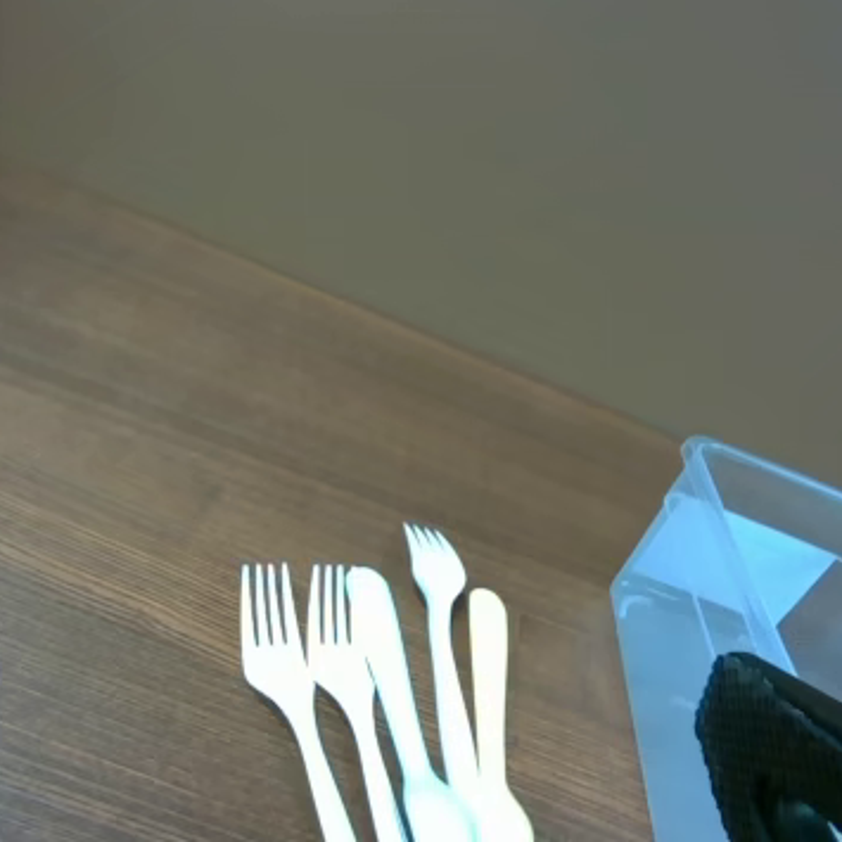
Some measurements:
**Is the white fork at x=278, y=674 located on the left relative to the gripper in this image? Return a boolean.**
true

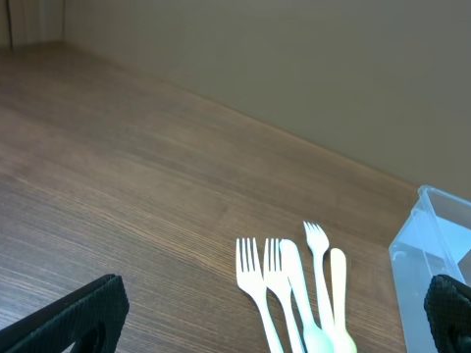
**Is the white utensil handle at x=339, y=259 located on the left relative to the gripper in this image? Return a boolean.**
false

